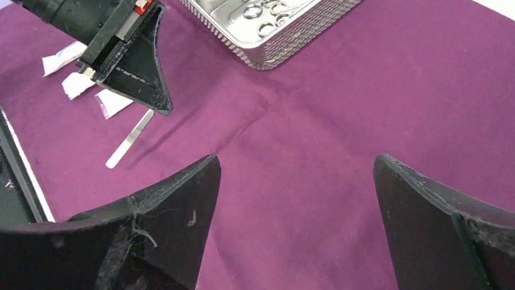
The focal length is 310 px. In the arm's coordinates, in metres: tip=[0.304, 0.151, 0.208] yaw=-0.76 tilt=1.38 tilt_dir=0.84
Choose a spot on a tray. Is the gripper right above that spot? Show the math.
Tray: pixel (323, 3)
Where the gripper would land: (325, 230)
Gap right in the image ≈ 0.013 m
Gap up in the image ≈ 0.268 m
Image right, in the arm's axes = (cos(yaw), sin(yaw)) = (cos(-0.76), sin(-0.76)) = (0.725, -0.689)
Image up, in the arm's axes = (-sin(yaw), cos(yaw)) = (0.689, 0.725)
Move = gap right × image right + gap up × image up = 0.013 × (0.725, -0.689) + 0.268 × (0.689, 0.725) = (0.194, 0.185) m
Goal = tip + move = (0.304, 0.151) + (0.194, 0.185) = (0.498, 0.336) m
Distance to move = √(0.194² + 0.185²) = 0.268 m
Lined up (within 0.02 m)? 0.268 ≥ 0.02, so no
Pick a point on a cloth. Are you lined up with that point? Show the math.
Cloth: pixel (427, 83)
Where the gripper would land: (325, 230)
Gap right in the image ≈ 0.136 m
Gap up in the image ≈ 0.172 m
Image right, in the arm's axes = (cos(yaw), sin(yaw)) = (cos(-0.76), sin(-0.76)) = (0.725, -0.689)
Image up, in the arm's axes = (-sin(yaw), cos(yaw)) = (0.689, 0.725)
Move = gap right × image right + gap up × image up = 0.136 × (0.725, -0.689) + 0.172 × (0.689, 0.725) = (0.217, 0.031) m
Goal = tip + move = (0.304, 0.151) + (0.217, 0.031) = (0.521, 0.182) m
Distance to move = √(0.217² + 0.031²) = 0.219 m
Lined up (within 0.02 m)? 0.219 ≥ 0.02, so no
